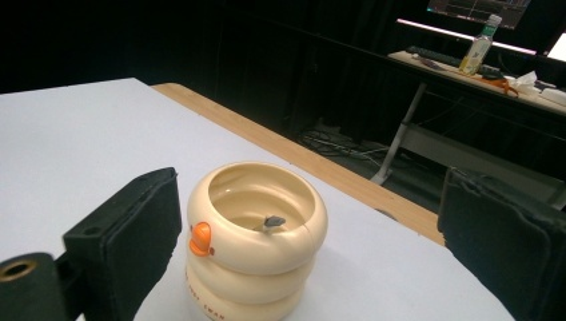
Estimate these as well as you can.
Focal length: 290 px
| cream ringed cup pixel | (256, 234) |
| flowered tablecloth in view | No. |
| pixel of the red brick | No red brick visible. |
